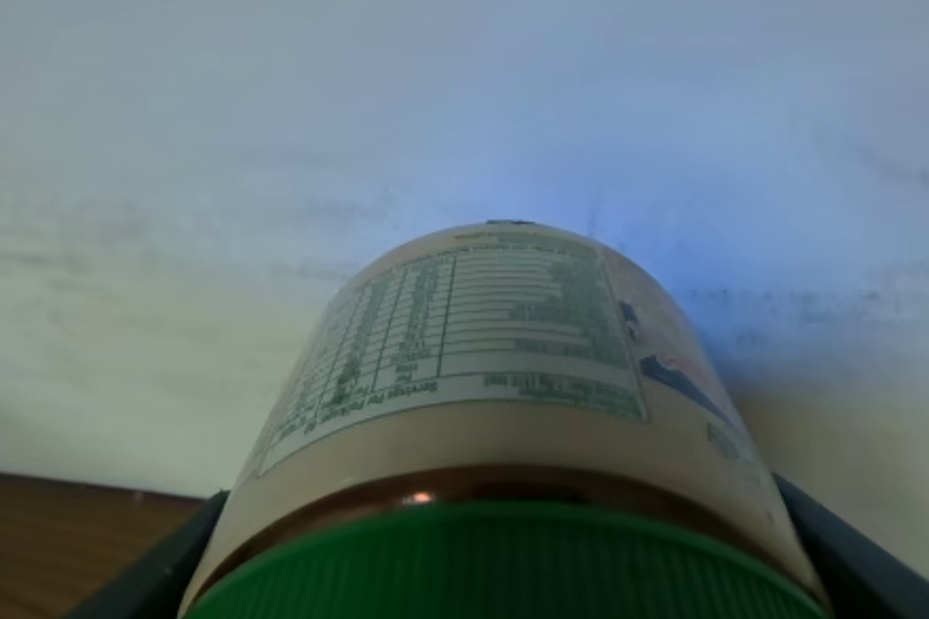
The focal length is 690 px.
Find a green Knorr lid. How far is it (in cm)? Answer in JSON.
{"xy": [516, 590], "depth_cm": 5.1}
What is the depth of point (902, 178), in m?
0.140
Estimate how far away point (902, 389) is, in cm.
18.3
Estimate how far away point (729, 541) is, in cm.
6.1
